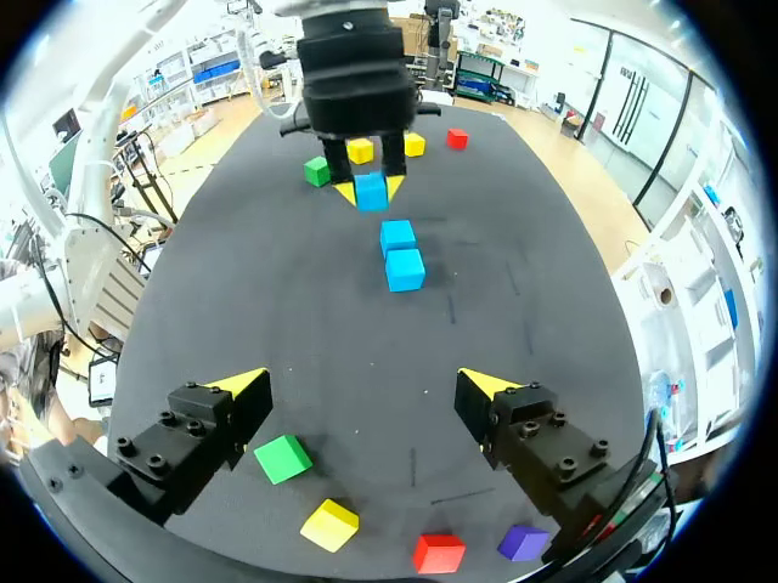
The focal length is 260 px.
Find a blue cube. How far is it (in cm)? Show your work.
Location: (406, 272)
Endpoints: (403, 250), (407, 290)
Apparent span = sqrt((407 - 403)^2 + (290 - 250)^2) = 40 px
Actual span ≈ 3.8 cm
Distance from the camera = focal length * actual span / apparent span = 260 * 3.8 / 40 = 24.7 cm
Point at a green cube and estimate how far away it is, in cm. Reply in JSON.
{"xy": [282, 458], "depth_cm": 14.2}
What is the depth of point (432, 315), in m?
0.240
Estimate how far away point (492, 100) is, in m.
2.752
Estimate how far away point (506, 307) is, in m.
0.245
